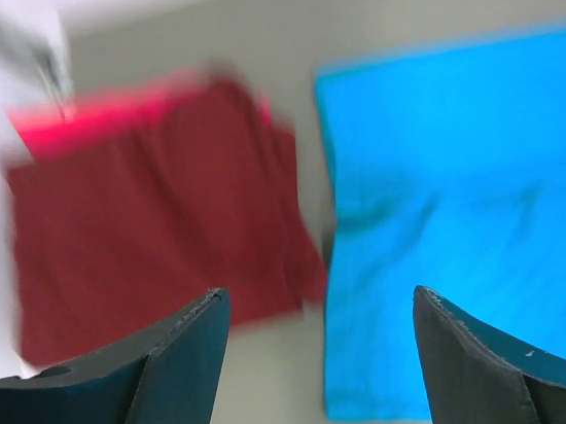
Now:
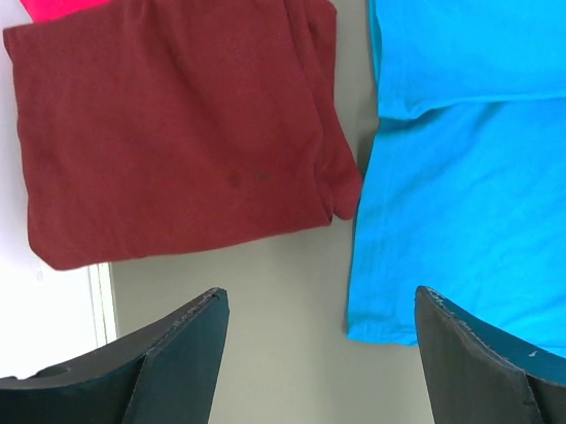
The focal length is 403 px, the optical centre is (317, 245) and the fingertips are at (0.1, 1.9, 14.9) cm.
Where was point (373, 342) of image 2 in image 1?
[351, 420]
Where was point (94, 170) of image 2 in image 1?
[83, 278]
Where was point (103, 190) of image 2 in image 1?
[90, 295]
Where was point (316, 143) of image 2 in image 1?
[284, 243]
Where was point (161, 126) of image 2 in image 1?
[145, 236]
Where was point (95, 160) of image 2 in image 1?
[85, 269]
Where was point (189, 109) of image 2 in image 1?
[171, 220]
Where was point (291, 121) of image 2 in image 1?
[261, 226]
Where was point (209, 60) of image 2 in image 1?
[188, 180]
